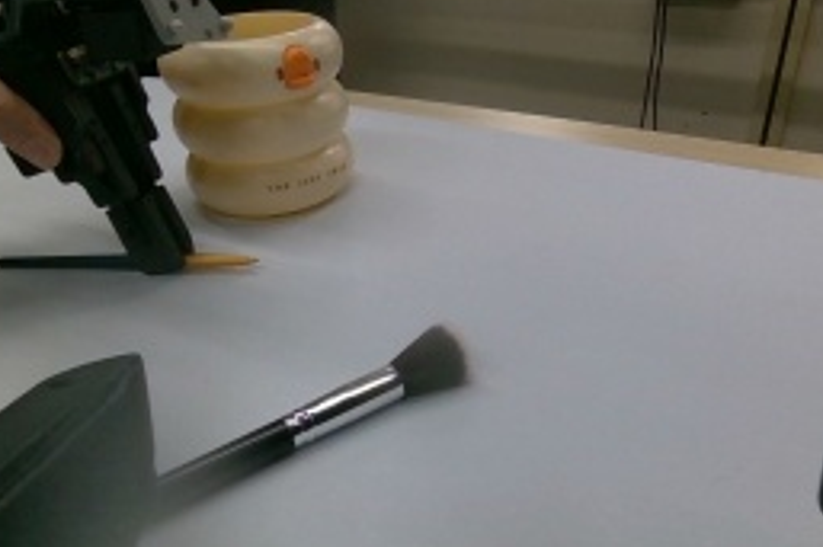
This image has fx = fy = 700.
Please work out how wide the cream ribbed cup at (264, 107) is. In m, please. Approximately 0.098 m.
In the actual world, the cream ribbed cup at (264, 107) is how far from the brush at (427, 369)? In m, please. Around 0.191 m.
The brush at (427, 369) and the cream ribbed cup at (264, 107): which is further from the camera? It would be the cream ribbed cup.
